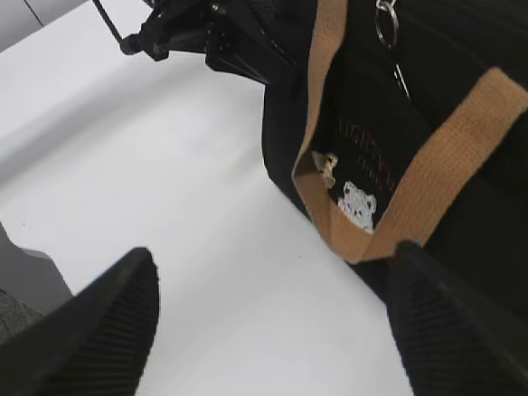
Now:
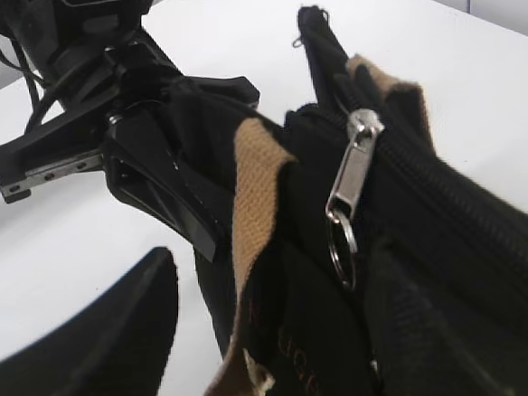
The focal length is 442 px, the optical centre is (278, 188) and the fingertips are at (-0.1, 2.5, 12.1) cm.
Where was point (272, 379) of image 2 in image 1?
[336, 158]
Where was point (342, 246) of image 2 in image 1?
[386, 27]
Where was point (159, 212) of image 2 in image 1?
[247, 71]
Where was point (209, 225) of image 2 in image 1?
[290, 64]
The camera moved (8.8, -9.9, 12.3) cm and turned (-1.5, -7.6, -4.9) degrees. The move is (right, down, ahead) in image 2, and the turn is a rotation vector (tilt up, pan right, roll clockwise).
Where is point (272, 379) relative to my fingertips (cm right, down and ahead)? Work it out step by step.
In image 1: (336, 158)
Lens distortion: small
Without the rotation = (336, 158) rotated by (1.5, 7.6, 4.9) degrees = (400, 153)
Disparity in y = 153 - 379 = -226 px
Pixels from centre = 153 - 188 = -35 px
Depth = (focal length × move down - pixels from centre × move ahead) / disparity = (442 × (-9.9) - (-35) × 12.3) / (-226) = (-4375.8 - (-430.5)) / (-226) = -3945.3 / (-226) = 17.5 cm
Right of the camera = (x - centre x) × depth / focal length = (272 - 278) × 17.5 / 442 = -0.2 cm
Down from the camera = (y - centre y) × depth / focal length = (379 - 188) × 17.5 / 442 = 7.6 cm
From the fingertips = (right, down, depth) - fingertips = (-0.2, 7.6, 17.5) - (-0.1, 2.5, 12.1) = (-0.1, 5.1, 5.4) cm
Would the fingertips close on that exact spot? no
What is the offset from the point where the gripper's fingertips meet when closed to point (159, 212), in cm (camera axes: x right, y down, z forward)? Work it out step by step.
In image 1: (247, 71)
Lens distortion: small
Without the rotation = (247, 71) rotated by (1.5, 7.6, 4.9) degrees = (316, 59)
Disparity in x = 316 - 159 = 157 px
Pixels from centre = 316 - 278 = 38 px
Depth = (focal length × move right - pixels from centre × move ahead) / disparity = (442 × 8.8 - 38 × 12.3) / 157 = (3889.6 - 467.4) / 157 = 3422.2 / 157 = 21.8 cm
Right of the camera = (x - centre x) × depth / focal length = (159 - 278) × 21.8 / 442 = -5.9 cm
Down from the camera = (y - centre y) × depth / focal length = (212 - 188) × 21.8 / 442 = 1.2 cm
From the fingertips = (right, down, depth) - fingertips = (-5.9, 1.2, 21.8) - (-0.1, 2.5, 12.1) = (-5.8, -1.3, 9.7) cm
Would the fingertips close on that exact spot? no
